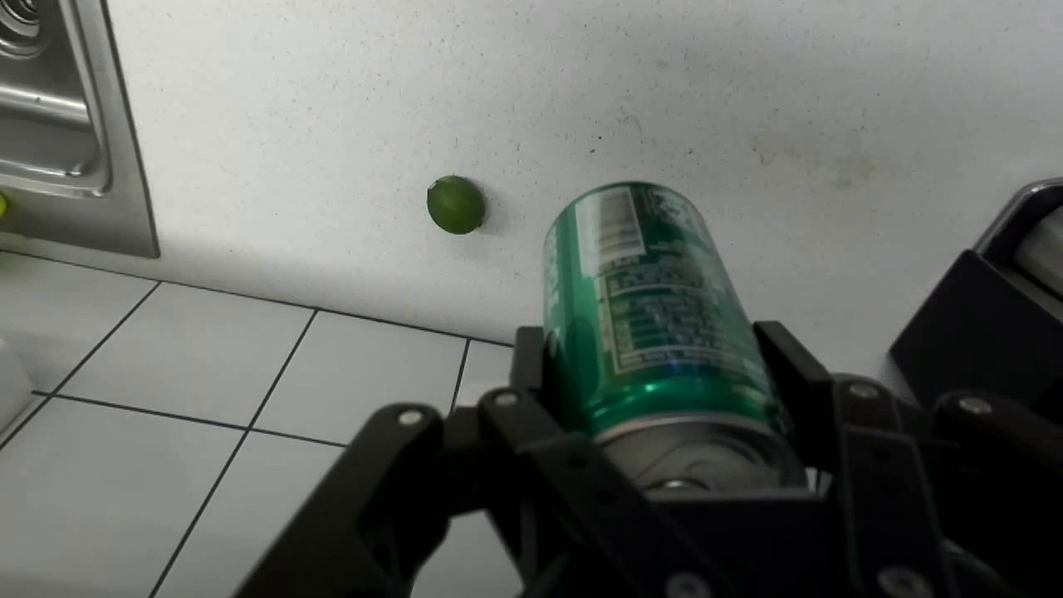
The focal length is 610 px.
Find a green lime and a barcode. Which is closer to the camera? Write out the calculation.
Green lime: pixel (455, 198), depth ≈ 63.9 cm
Barcode: pixel (607, 218), depth ≈ 17.3 cm
Compare the depths: 17.3 < 63.9
Closer: barcode
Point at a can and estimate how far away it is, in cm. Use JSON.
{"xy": [662, 383], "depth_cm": 12.4}
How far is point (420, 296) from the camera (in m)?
0.78
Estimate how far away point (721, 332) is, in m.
0.14
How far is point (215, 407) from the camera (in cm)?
65.0
